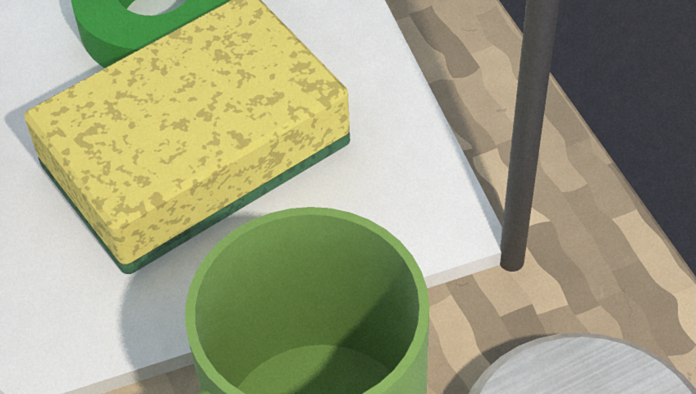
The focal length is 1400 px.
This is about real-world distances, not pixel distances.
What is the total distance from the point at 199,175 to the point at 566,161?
14.8 centimetres

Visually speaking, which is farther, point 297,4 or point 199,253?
point 297,4

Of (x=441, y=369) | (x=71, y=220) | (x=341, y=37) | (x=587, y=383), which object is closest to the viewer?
(x=587, y=383)

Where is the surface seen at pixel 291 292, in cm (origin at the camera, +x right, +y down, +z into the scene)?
(-1.9, 3.2, 47.2)

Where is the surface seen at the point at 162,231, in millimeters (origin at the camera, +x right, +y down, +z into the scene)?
(-68, 12, 510)

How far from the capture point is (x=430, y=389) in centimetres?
49.6

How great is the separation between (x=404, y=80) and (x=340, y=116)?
0.048m

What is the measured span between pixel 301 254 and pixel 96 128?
0.109 metres

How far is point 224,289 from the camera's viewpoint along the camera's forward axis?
44.5 cm

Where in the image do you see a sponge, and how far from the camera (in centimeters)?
(189,130), 51.5 centimeters

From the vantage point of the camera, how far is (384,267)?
1.456 feet

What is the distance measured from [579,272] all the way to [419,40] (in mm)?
130

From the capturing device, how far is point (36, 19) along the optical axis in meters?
0.594

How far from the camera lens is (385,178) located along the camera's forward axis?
0.540 m

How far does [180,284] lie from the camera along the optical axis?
51.5cm

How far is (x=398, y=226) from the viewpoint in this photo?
0.527m

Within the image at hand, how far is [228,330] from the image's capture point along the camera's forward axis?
0.463 meters
